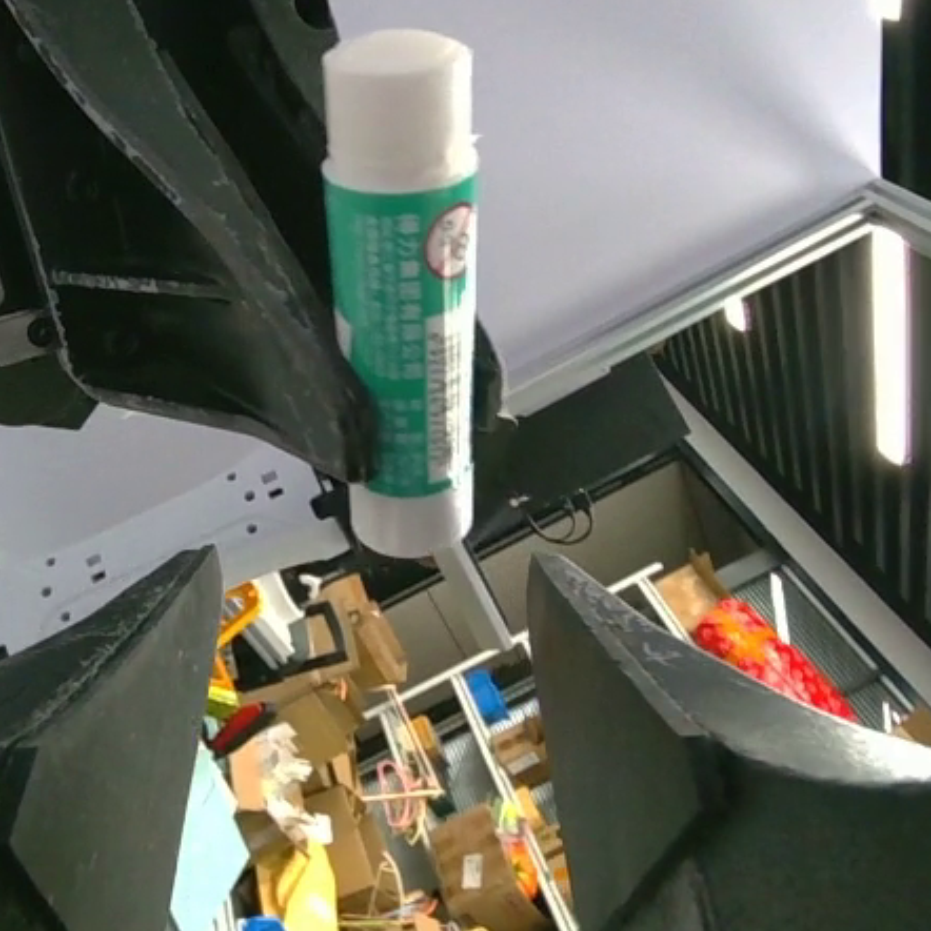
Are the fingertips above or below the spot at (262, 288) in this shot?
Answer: Below.
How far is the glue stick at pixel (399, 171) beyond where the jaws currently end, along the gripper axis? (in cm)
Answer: Approx. 1.4 centimeters.
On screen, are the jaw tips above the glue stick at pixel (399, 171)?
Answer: Nope.
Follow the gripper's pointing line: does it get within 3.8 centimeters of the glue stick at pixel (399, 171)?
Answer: Nope.
